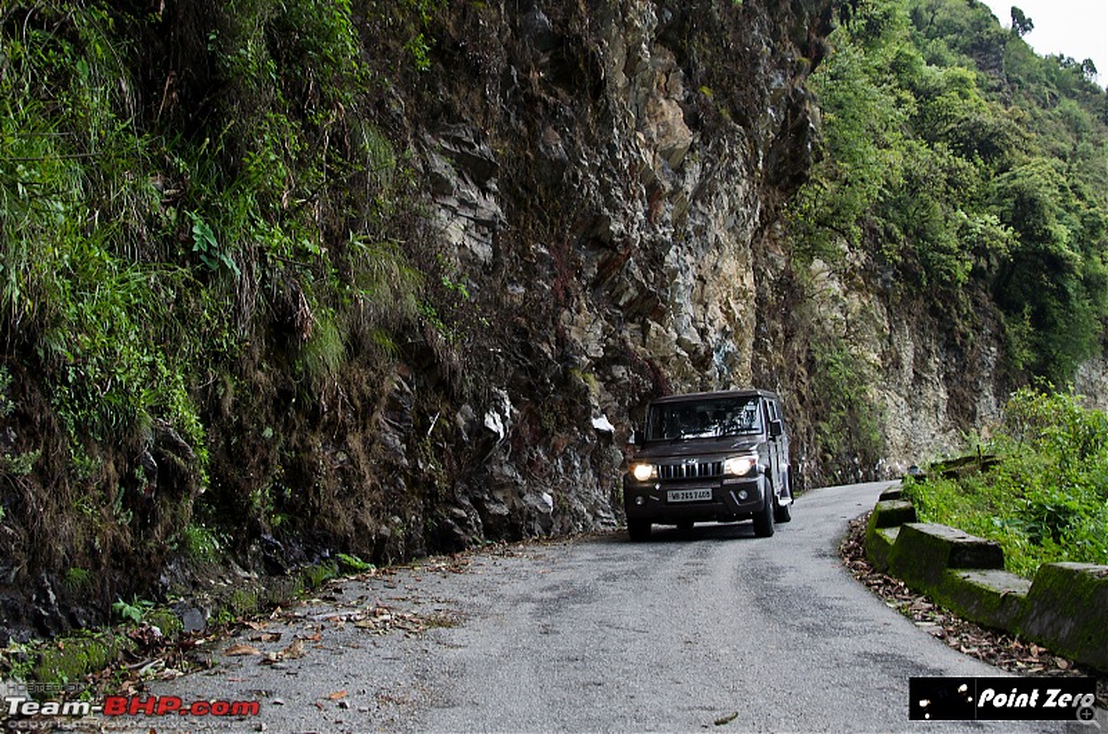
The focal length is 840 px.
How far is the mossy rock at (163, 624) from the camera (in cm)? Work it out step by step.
Endpoints: (145, 622), (182, 622)
Actual span ~ 24.5 cm
Apparent span = 182 - 145 = 37 px
Depth = focal length * actual span / apparent span = 840 * 24.5 / 37 = 556.2 cm
